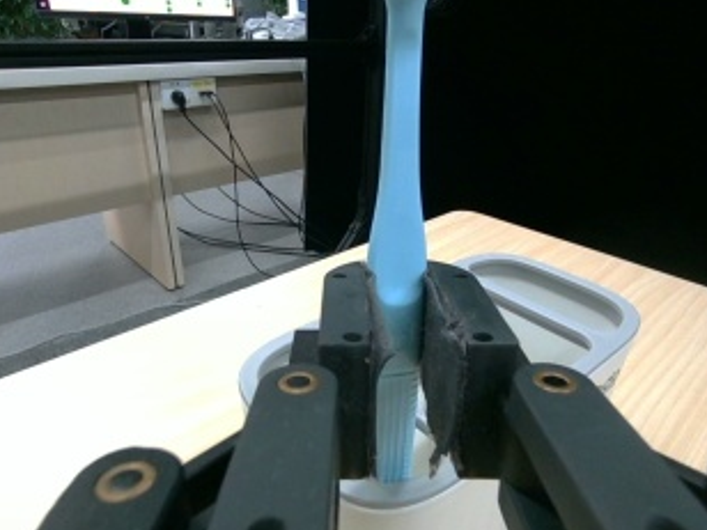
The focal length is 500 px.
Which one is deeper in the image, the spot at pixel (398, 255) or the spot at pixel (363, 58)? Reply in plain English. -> It would be the spot at pixel (363, 58).
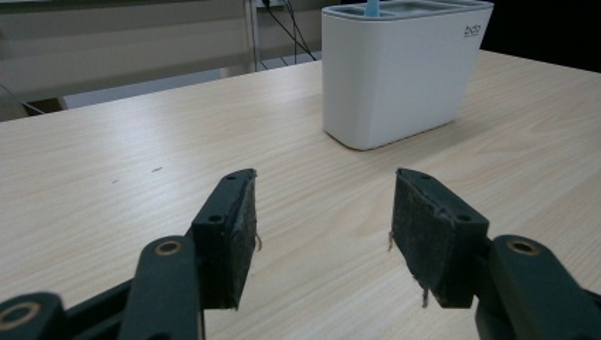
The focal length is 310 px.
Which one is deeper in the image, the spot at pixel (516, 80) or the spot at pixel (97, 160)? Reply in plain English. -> It would be the spot at pixel (516, 80).
